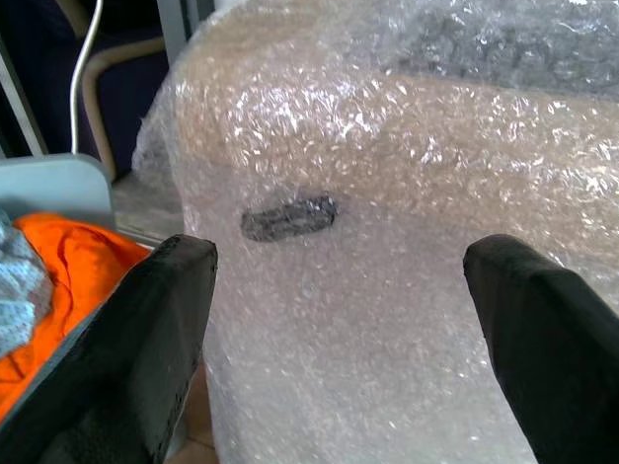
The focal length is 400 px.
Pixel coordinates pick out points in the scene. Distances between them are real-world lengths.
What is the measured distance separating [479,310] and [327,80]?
4.61 inches

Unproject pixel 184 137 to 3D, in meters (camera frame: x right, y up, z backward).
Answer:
(-0.067, 0.051, -0.216)

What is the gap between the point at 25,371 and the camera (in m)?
0.378

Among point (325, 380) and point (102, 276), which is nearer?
point (325, 380)

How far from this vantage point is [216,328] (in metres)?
0.262

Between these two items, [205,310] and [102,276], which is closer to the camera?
[205,310]

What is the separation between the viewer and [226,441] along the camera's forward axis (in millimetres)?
316

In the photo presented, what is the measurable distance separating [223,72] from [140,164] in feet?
0.319

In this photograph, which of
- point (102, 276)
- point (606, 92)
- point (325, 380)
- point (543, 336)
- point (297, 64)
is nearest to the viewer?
point (543, 336)

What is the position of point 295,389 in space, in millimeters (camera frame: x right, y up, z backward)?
(-8, -95, -243)

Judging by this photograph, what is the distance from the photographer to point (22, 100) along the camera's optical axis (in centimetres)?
115.9

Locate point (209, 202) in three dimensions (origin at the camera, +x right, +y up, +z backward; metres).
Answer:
(-0.054, 0.016, -0.220)

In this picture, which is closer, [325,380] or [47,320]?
[325,380]

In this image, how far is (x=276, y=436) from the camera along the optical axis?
0.884ft

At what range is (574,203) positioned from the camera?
14.3cm

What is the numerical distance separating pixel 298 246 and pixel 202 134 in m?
0.076

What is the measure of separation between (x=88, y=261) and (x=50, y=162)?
0.167m

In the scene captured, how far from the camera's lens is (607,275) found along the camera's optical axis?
0.148 meters

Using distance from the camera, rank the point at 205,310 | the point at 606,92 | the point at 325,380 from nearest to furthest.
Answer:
the point at 205,310 → the point at 606,92 → the point at 325,380

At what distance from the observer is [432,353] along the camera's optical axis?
19.2 centimetres

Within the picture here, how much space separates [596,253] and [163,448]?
6.05 inches

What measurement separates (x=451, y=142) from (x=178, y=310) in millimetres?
123

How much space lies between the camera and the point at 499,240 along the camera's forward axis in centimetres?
9.9
